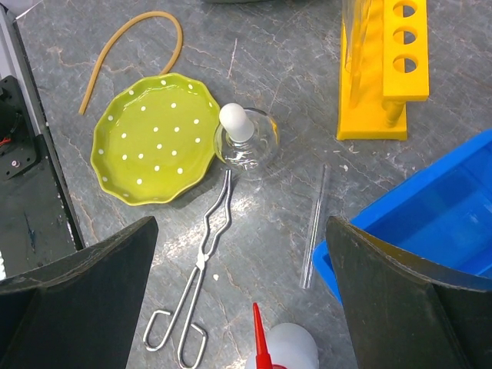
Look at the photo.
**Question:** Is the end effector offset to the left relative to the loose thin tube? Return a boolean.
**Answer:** True

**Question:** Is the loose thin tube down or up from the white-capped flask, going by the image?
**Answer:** down

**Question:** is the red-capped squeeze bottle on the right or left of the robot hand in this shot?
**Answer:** right

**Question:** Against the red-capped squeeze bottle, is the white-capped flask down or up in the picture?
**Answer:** up

